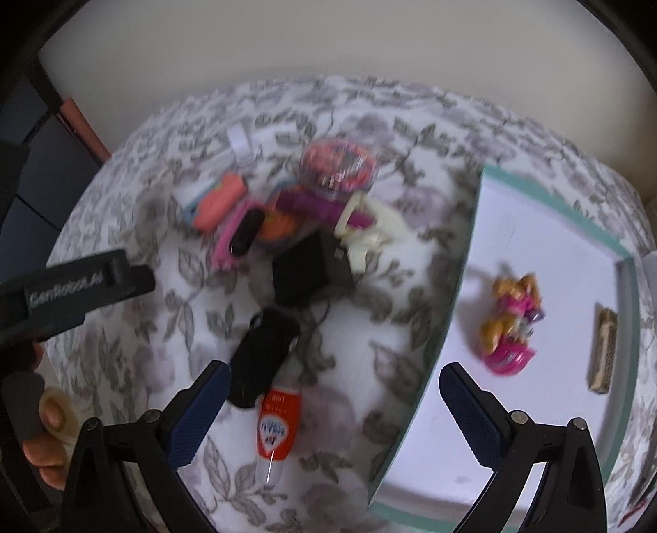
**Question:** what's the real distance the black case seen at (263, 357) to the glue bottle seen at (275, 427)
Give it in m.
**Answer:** 0.048

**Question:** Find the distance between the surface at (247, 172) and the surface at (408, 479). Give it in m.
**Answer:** 0.330

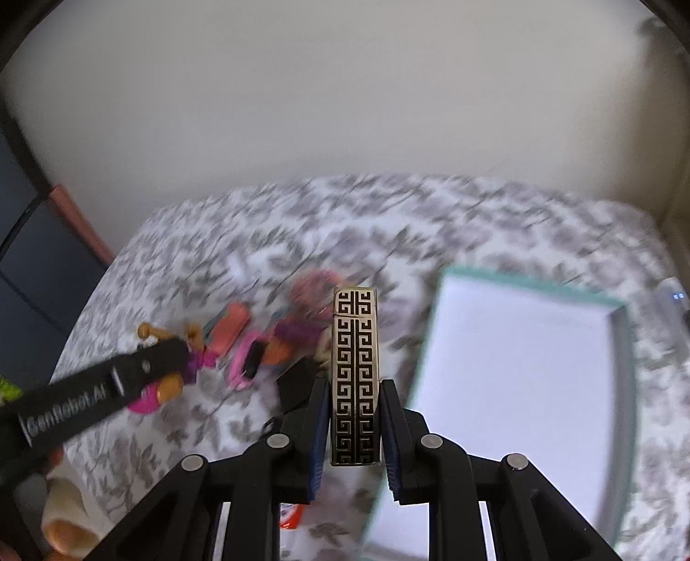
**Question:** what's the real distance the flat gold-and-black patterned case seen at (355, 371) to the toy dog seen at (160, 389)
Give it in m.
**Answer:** 0.102

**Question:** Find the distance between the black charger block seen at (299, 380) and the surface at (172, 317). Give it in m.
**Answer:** 0.283

